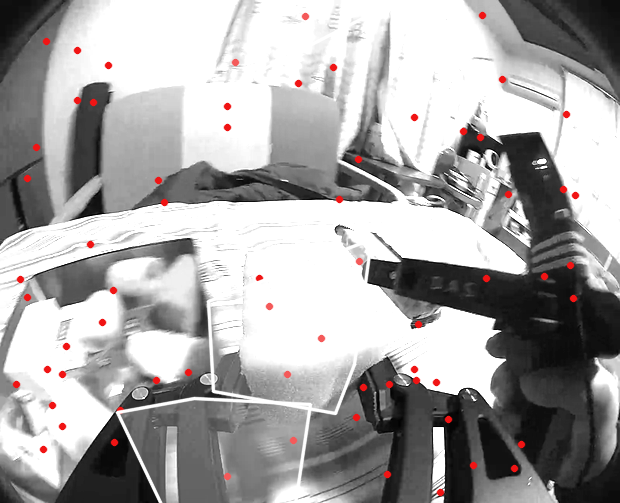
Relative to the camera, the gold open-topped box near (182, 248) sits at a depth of 25 cm.
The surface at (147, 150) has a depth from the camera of 70 cm.
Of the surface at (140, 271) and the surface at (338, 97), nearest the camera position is the surface at (140, 271).
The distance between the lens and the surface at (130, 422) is 5 cm.
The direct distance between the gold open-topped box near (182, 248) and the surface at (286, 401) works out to 23 cm.
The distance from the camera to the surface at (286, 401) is 8 cm.
